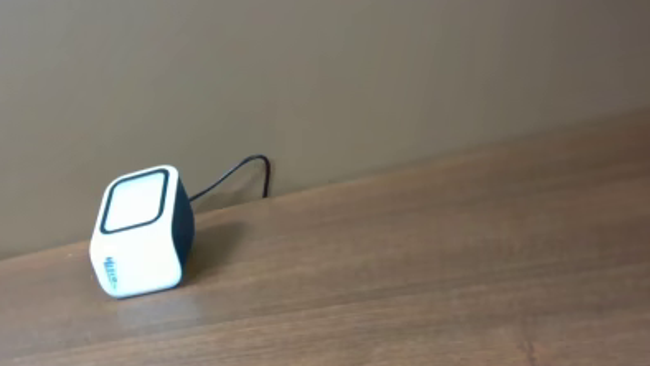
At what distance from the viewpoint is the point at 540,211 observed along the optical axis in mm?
478

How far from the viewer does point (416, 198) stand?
0.551 metres

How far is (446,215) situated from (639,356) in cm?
21.1

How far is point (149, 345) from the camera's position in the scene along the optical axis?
42.9 cm

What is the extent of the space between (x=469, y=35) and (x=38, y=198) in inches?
21.67

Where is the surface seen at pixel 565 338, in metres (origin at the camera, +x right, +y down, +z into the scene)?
(0.144, 0.095, 0.343)

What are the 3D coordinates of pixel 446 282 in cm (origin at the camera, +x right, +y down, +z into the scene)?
(9.0, 7.6, 41.9)

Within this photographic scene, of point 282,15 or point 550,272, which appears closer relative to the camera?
point 550,272

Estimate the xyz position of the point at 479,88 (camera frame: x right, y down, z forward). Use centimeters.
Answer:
(15.8, -9.8, 59.8)

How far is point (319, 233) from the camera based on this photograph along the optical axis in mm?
535

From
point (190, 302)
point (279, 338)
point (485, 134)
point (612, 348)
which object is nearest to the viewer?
point (612, 348)

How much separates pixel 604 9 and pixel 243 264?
1.396 feet

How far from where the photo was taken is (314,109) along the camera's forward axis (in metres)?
0.609

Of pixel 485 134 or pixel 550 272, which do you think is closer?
pixel 550 272

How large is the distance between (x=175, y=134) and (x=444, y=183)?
306mm

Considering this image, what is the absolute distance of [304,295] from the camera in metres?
0.444

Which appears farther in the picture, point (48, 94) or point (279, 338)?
point (48, 94)

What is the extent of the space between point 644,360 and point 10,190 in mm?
682

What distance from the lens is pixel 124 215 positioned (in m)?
0.518

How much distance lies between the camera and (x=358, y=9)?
0.564 meters

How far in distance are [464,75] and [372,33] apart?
0.106 m

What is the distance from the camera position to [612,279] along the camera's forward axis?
0.382 m

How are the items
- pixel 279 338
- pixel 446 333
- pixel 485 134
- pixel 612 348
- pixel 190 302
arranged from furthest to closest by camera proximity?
pixel 485 134 > pixel 190 302 > pixel 279 338 > pixel 446 333 > pixel 612 348
